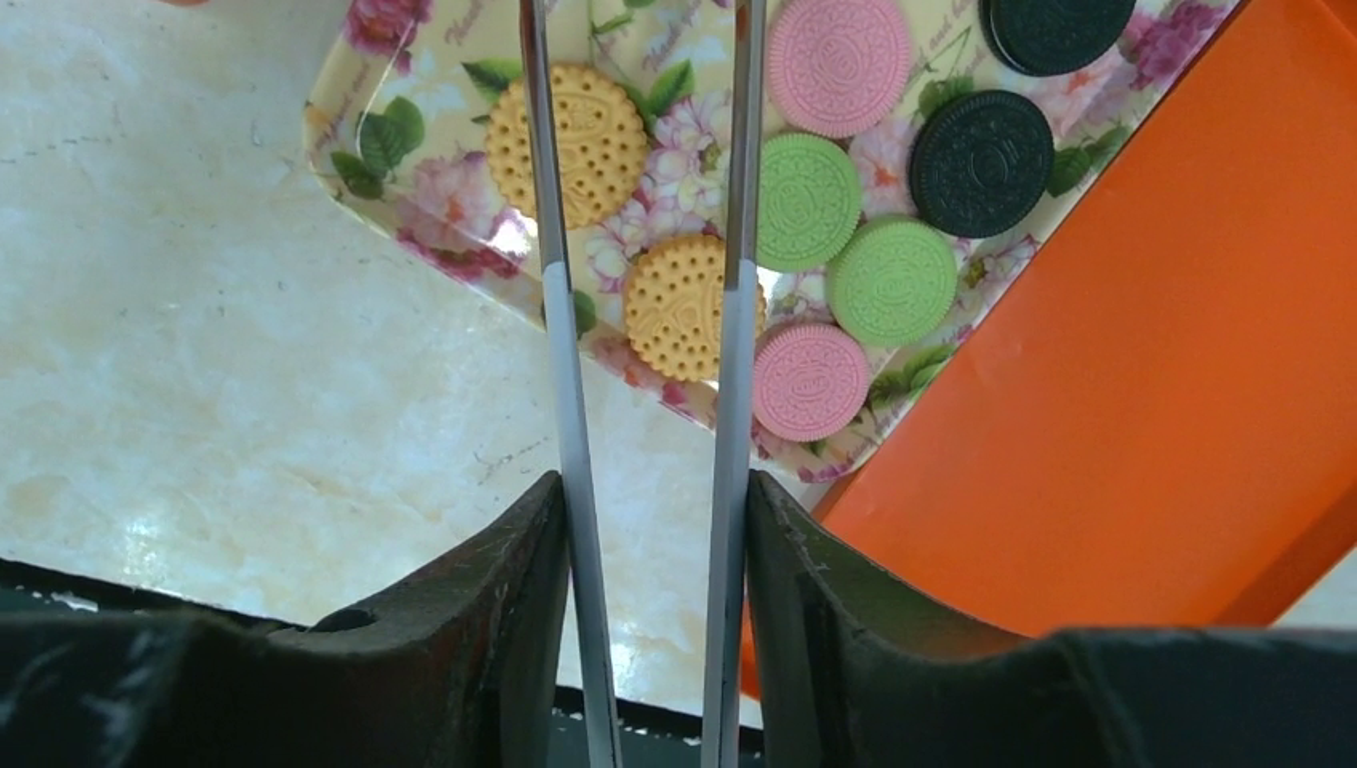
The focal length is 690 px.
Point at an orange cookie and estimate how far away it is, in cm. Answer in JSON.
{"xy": [671, 300], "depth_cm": 22.7}
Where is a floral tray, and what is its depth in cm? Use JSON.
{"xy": [421, 64], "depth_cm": 20.7}
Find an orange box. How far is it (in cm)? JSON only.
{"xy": [1109, 480], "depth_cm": 28.3}
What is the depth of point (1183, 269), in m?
0.254
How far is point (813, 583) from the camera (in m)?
0.086
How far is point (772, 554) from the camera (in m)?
0.104
